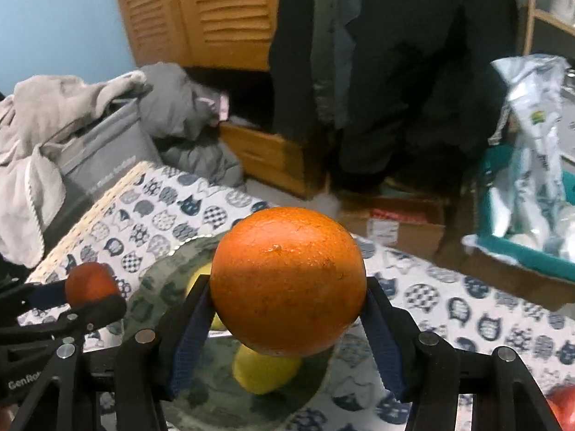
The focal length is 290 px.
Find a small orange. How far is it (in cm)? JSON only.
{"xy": [89, 281], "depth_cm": 15.5}
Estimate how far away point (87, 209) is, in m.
0.459
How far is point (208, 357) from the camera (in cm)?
29.3
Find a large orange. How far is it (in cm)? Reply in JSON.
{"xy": [287, 283], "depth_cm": 8.9}
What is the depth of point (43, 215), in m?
0.365
